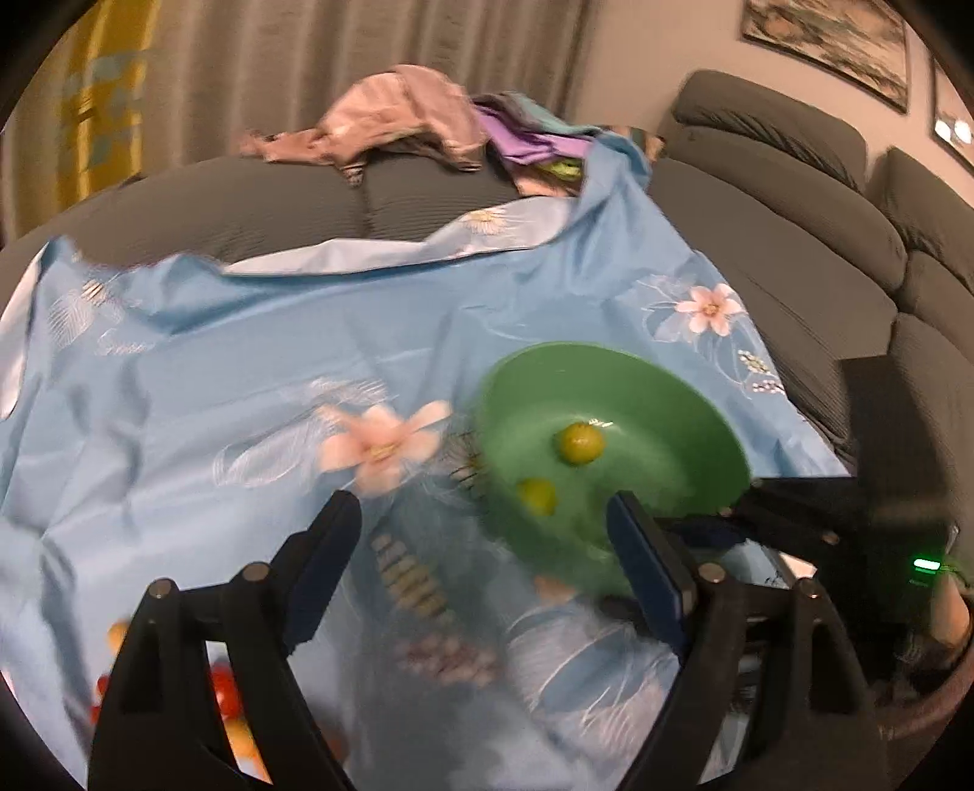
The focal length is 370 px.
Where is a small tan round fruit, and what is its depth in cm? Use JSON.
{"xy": [579, 443], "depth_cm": 28.5}
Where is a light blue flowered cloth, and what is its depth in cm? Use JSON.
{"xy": [187, 404], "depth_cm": 26.6}
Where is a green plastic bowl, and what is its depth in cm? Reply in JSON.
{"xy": [671, 449], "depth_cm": 29.6}
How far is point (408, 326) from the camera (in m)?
0.412
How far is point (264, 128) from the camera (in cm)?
57.2
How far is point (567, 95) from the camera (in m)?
1.007
